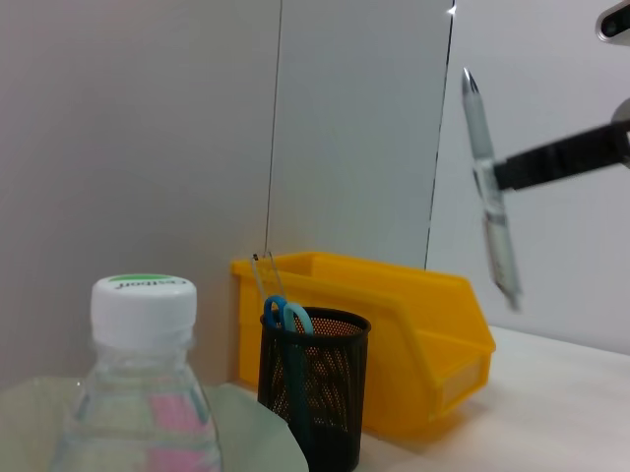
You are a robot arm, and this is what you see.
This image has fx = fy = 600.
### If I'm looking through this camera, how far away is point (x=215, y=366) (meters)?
0.575 m.

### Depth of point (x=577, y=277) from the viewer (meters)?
0.844 m.

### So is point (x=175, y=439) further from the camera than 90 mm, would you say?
Yes.

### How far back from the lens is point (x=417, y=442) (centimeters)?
49.8 cm.

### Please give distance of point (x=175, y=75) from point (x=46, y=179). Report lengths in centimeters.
14.0 cm.

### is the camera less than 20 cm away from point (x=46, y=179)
No.

